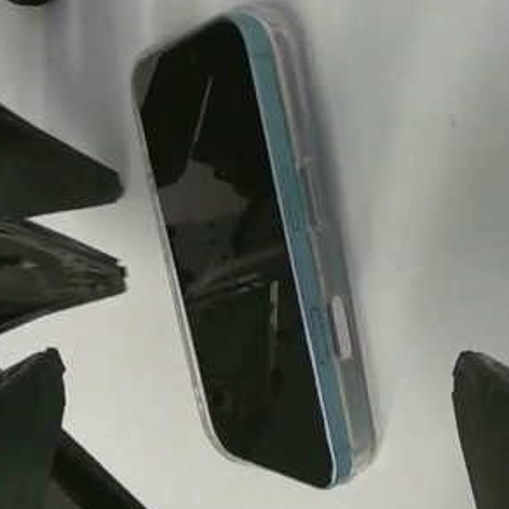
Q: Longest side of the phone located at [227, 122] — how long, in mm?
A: Around 145 mm long.
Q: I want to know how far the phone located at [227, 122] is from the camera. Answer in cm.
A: The camera is 20.4 cm from the phone located at [227, 122].
